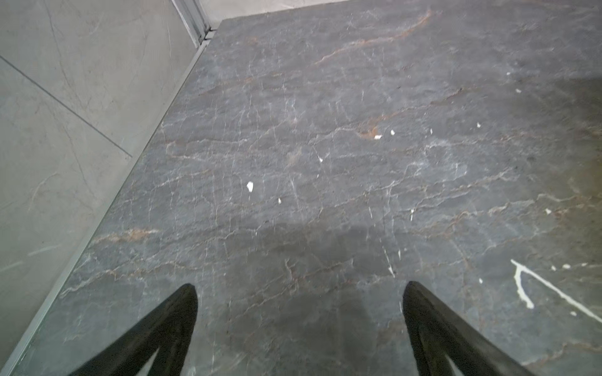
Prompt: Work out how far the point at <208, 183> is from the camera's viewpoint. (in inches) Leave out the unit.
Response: 8.3

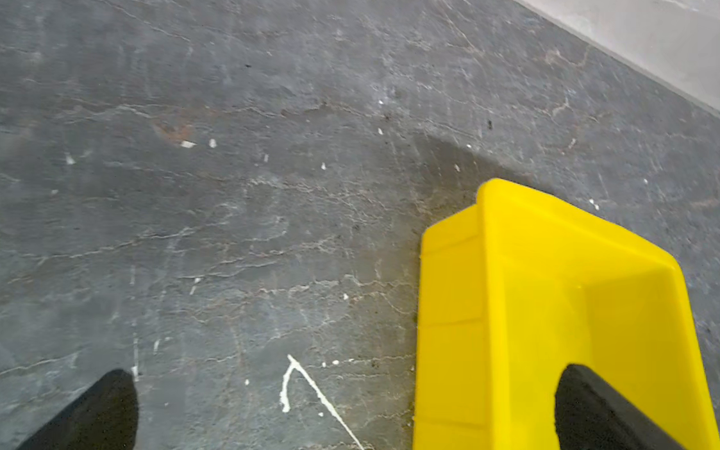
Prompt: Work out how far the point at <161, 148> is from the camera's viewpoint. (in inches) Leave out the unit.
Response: 9.3

